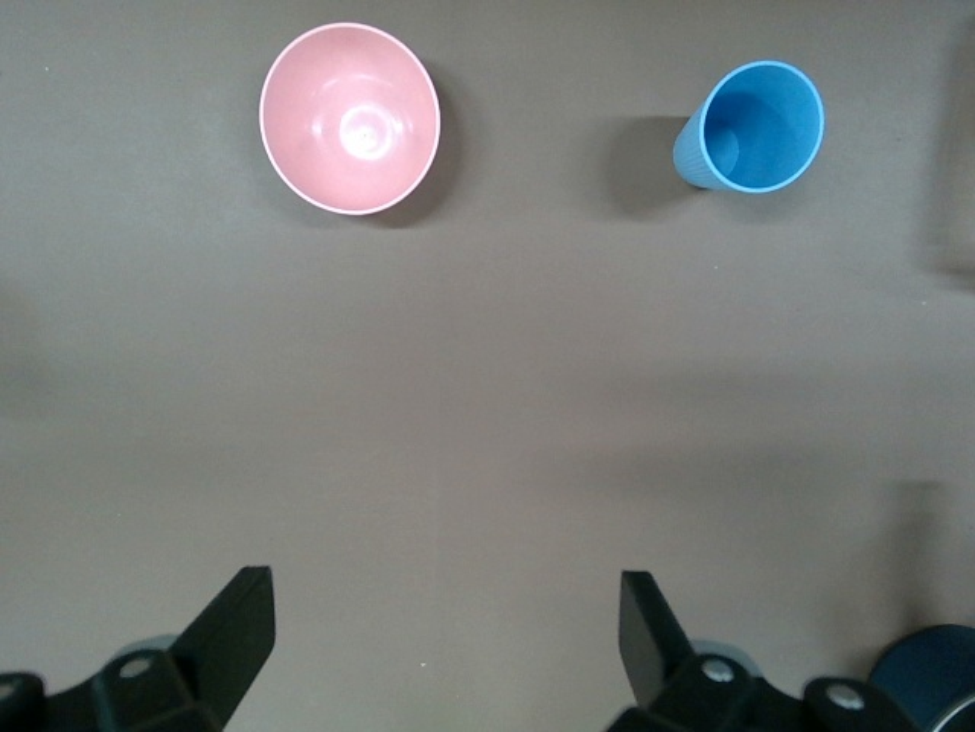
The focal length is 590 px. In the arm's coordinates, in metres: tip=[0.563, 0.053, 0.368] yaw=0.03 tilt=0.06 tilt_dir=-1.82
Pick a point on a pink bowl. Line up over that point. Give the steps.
Pink bowl: at (351, 107)
Going straight down, the gripper lands at: (481, 364)
Error right in the picture: about -0.102 m
Error up in the picture: about 0.213 m
Picture right, in the arm's axes = (cos(yaw), sin(yaw)) = (cos(0.03), sin(0.03)) = (1.000, 0.030)
Picture up, in the arm's axes = (-sin(yaw), cos(yaw)) = (-0.030, 1.000)
Move = error right * picture right + error up * picture up = -0.102 * (1.000, 0.030) + 0.213 * (-0.030, 1.000) = (-0.108, 0.210) m
Target = tip + move = (0.563, 0.053) + (-0.108, 0.210) = (0.455, 0.263) m
Length of the move = sqrt((-0.108)^2 + 0.210^2) = 0.236 m
Lined up before moving (within 0.02 m)? 0.236 >= 0.02, so no
